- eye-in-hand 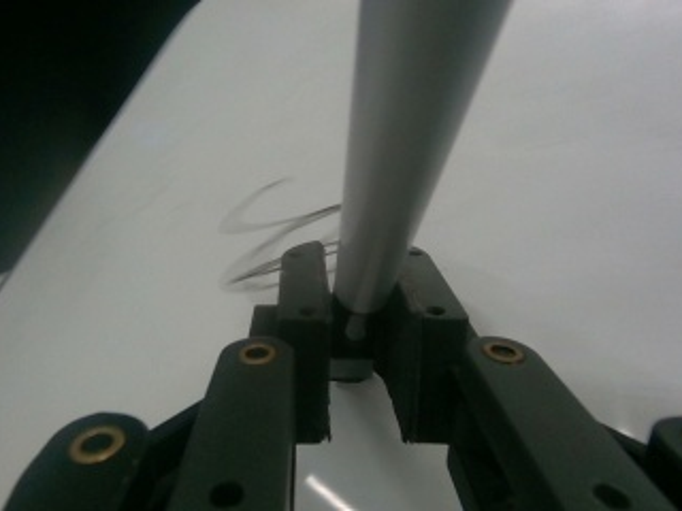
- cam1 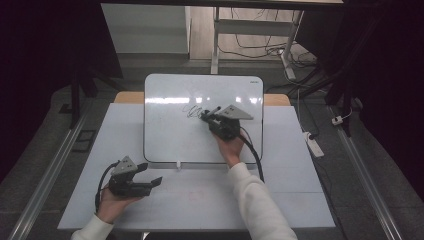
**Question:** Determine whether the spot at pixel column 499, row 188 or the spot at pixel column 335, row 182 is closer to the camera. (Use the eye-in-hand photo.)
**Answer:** Closer: the spot at pixel column 499, row 188

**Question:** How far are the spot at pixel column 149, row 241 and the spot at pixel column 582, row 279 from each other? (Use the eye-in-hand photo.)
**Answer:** ~14.9 cm

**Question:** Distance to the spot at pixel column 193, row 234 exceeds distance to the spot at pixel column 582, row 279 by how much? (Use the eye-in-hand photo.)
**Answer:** The spot at pixel column 193, row 234 is farther by 6.4 cm.

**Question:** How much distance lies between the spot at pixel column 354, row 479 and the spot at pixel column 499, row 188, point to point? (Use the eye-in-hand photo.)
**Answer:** Just about 7.9 cm.

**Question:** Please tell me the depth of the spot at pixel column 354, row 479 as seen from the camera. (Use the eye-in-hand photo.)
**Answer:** The camera is 9.1 cm from the spot at pixel column 354, row 479.

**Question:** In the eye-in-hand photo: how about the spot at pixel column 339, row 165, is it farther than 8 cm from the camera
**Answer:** Yes

